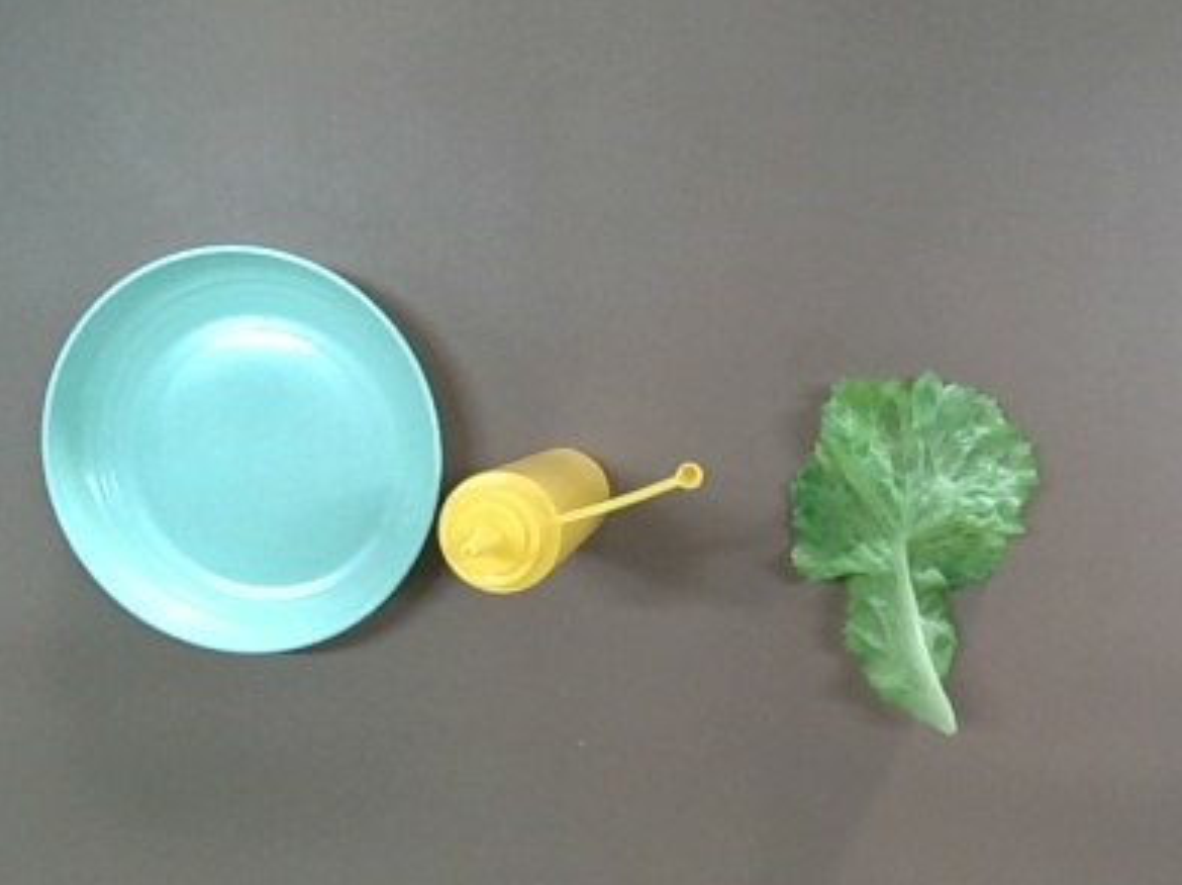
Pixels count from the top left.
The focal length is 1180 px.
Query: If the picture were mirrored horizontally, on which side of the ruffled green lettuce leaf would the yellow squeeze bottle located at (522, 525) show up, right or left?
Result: right
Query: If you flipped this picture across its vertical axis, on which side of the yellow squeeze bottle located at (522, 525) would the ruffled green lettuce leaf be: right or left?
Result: left
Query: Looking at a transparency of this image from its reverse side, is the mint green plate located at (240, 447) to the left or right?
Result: right
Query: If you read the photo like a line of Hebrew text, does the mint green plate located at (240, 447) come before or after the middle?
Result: after
